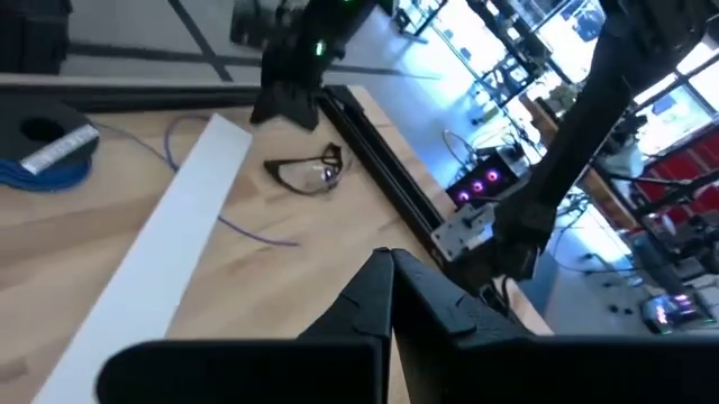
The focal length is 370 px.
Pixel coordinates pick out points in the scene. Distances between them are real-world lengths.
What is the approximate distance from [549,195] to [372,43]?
301.1 centimetres

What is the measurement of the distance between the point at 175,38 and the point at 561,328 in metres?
2.723

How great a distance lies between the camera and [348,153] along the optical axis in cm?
56.8

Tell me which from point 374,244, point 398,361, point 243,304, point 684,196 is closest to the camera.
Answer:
point 243,304

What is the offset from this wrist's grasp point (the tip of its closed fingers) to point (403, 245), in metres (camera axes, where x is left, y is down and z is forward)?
(-0.050, 0.039, 0.415)

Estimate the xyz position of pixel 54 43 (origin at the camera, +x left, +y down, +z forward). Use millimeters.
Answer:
(887, -467, 1038)

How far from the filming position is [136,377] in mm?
36

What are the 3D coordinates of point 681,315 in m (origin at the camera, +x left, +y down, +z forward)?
(-2.793, 0.970, 3.149)

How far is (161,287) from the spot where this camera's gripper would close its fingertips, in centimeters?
25.4

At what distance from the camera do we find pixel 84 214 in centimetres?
28.6

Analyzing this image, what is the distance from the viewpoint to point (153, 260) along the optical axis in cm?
29.8

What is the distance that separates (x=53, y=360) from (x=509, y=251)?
0.474 meters

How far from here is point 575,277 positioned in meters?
2.926

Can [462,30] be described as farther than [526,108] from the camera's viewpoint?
Yes

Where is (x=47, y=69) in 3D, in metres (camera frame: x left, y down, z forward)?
(0.942, -0.409, 1.080)

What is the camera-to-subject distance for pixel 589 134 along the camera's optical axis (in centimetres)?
39.3

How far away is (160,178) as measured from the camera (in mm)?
345

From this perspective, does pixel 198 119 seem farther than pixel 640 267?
No

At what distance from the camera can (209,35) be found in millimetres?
1875

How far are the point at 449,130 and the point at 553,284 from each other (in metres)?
1.453

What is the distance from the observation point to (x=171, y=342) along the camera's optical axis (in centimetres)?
3.5

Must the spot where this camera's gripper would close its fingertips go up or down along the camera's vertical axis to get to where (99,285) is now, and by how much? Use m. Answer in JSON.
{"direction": "down", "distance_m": 0.040}

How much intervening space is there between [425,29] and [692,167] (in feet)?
8.380

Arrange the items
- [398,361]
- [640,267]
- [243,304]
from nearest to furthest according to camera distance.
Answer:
[243,304], [398,361], [640,267]

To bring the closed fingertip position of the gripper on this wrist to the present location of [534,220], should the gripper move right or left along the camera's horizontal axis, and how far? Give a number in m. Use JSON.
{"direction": "right", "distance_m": 0.207}

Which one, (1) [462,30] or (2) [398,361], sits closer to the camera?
(2) [398,361]

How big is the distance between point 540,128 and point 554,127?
64 mm
